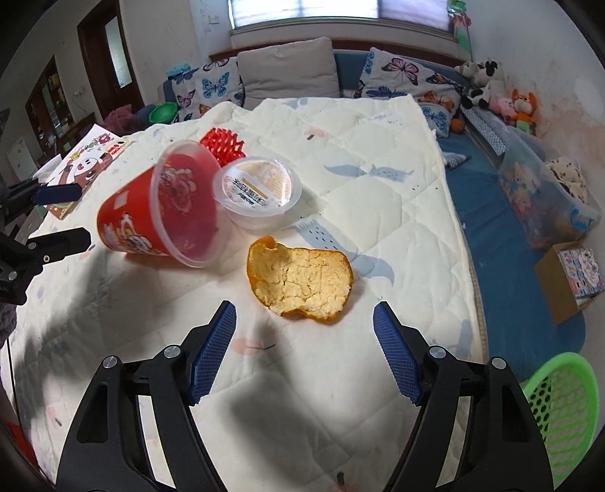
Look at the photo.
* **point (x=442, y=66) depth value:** 92.1cm
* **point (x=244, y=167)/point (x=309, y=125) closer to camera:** Point (x=244, y=167)
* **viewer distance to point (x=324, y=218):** 19.3cm
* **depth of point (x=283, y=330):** 13.7cm
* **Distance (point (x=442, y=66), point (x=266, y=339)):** 164.1cm
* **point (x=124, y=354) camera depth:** 12.4cm
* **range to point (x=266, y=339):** 13.4cm
